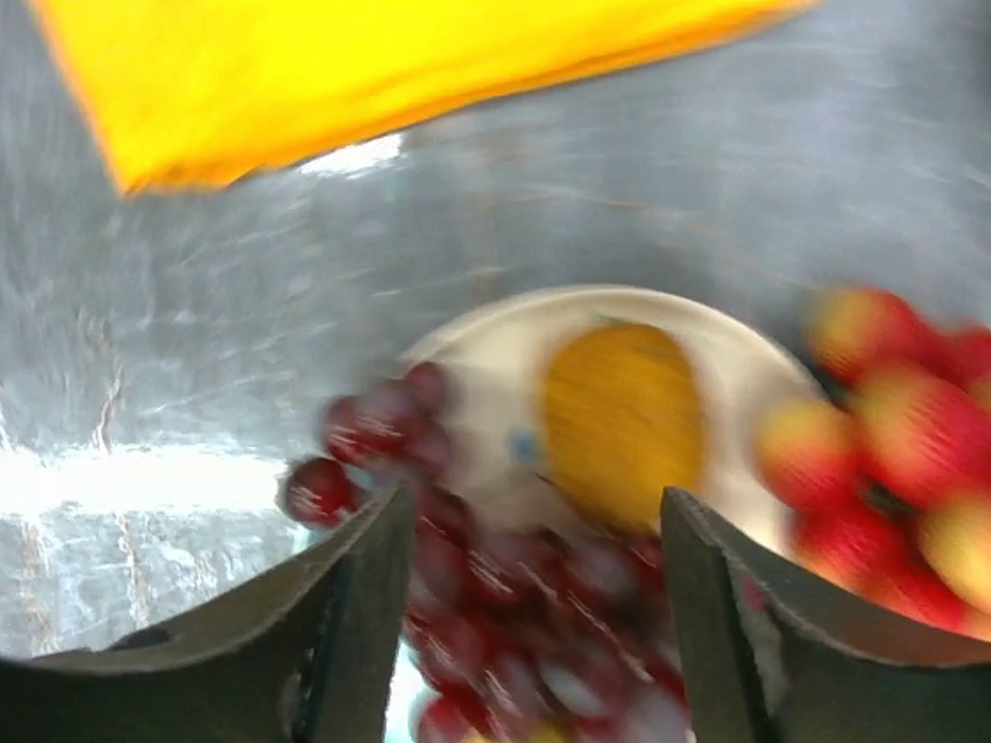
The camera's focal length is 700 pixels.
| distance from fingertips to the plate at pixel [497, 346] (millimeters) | 92 |
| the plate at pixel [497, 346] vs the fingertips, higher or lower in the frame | higher |
